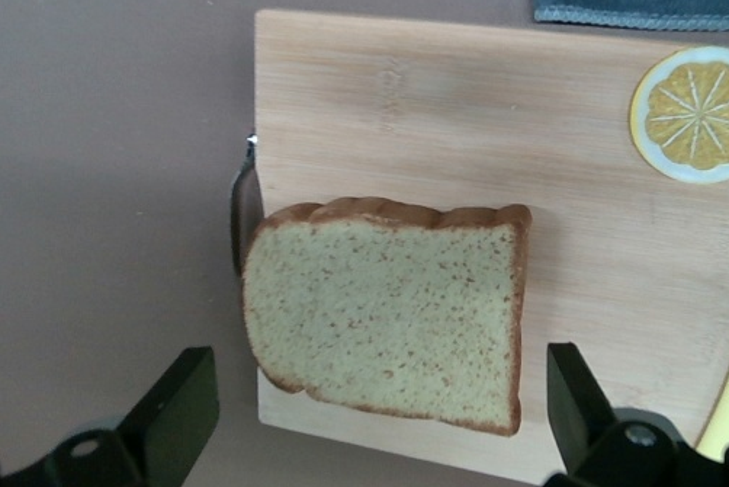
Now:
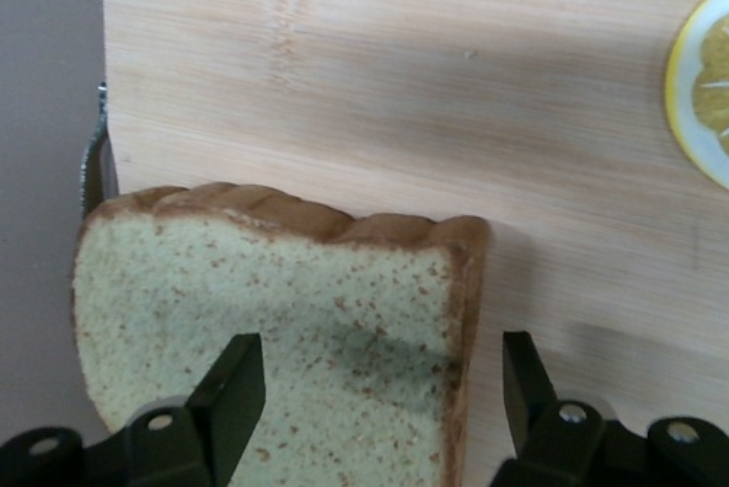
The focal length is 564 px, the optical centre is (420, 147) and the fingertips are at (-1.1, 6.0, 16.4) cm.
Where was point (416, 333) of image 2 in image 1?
[493, 278]
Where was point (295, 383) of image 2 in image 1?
[412, 321]
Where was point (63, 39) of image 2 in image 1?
[210, 106]
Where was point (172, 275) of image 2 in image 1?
[323, 261]
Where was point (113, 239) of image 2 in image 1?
[277, 241]
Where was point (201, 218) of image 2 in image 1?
[345, 221]
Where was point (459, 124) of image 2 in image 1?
[508, 149]
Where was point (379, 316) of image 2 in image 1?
[469, 270]
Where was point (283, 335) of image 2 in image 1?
[404, 291]
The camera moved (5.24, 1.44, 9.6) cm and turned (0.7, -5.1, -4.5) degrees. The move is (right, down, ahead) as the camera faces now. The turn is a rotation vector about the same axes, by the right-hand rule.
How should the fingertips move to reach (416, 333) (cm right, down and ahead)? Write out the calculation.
Same point in image 1: (493, 278)
Lens distortion: small
With the camera's turn undone = (493, 278) rotated by (-0.7, 5.1, 4.5) degrees = (534, 295)
Parallax in x = 534 − 416 = 118 px
Pixels from centre = 534 − 420 = 114 px
Depth = (focal length × move right − pixels from centre × move ahead) / parallax = (564 × 5.24 − 114 × 9.6) / 118 = (2955.36 − 1094.4) / 118 = 1860.96 / 118 = 15.8 cm
Right of the camera = (x − centre x) × depth / focal length = (416 − 420) × 15.8 / 564 = -0.1 cm
Down from the camera = (y − centre y) × depth / focal length = (333 − 147) × 15.8 / 564 = 5.2 cm
Offset = (right, down, depth) − fingertips = (-0.1, 5.2, 15.8) − (-1.1, 6.0, 16.4) = (1.0, -0.8, -0.6) cm
Between the fingers? yes
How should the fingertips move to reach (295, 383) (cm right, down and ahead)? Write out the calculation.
Same point in image 1: (412, 321)
Lens distortion: small
With the camera's turn undone = (412, 321) rotated by (-0.7, 5.1, 4.5) degrees = (448, 330)
Parallax in x = 448 − 295 = 153 px
Pixels from centre = 448 − 420 = 28 px
Depth = (focal length × move right − pixels from centre × move ahead) / parallax = (564 × 5.24 − 28 × 9.6) / 153 = (2955.36 − 268.8) / 153 = 2686.56 / 153 = 17.6 cm
Right of the camera = (x − centre x) × depth / focal length = (295 − 420) × 17.6 / 564 = -3.9 cm
Down from the camera = (y − centre y) × depth / focal length = (383 − 147) × 17.6 / 564 = 7.4 cm
Offset = (right, down, depth) − fingertips = (-3.9, 7.4, 17.6) − (-1.1, 6.0, 16.4) = (-2.8, 1.4, 1.2) cm
Between the fingers? maybe
